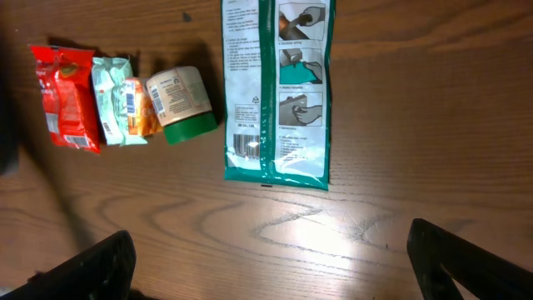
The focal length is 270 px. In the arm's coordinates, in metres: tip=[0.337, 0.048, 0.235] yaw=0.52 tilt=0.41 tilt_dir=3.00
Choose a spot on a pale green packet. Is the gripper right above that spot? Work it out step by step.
Pale green packet: pixel (112, 69)
Going straight down, the gripper lands at: (331, 143)
Offset right in the picture ≈ -0.303 m
Offset up in the picture ≈ 0.093 m
Picture right, in the arm's axes = (cos(yaw), sin(yaw)) = (cos(0.52), sin(0.52)) = (0.868, 0.497)
Picture up, in the arm's axes = (-sin(yaw), cos(yaw)) = (-0.497, 0.868)
Move = offset right × picture right + offset up × picture up = -0.303 × (0.868, 0.497) + 0.093 × (-0.497, 0.868) = (-0.309, -0.070) m
Target = tip + move = (0.337, 0.048) + (-0.309, -0.070) = (0.028, -0.022) m
Distance to move = √((-0.309)² + (-0.070)²) = 0.317 m
Lined up (within 0.02 m)? 0.317 ≥ 0.02, so no
